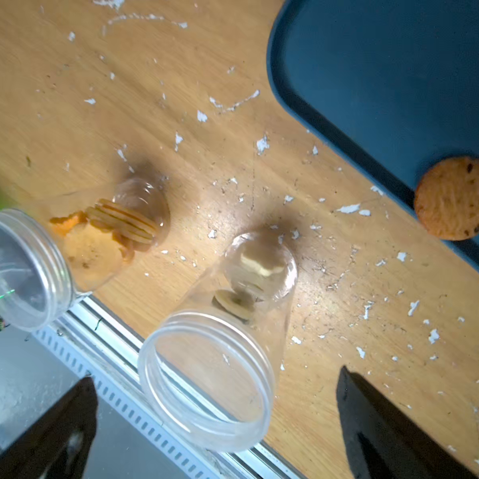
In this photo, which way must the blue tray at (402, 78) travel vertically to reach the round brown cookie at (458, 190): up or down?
down
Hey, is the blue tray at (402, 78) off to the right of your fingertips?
yes
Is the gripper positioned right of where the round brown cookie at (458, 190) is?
no
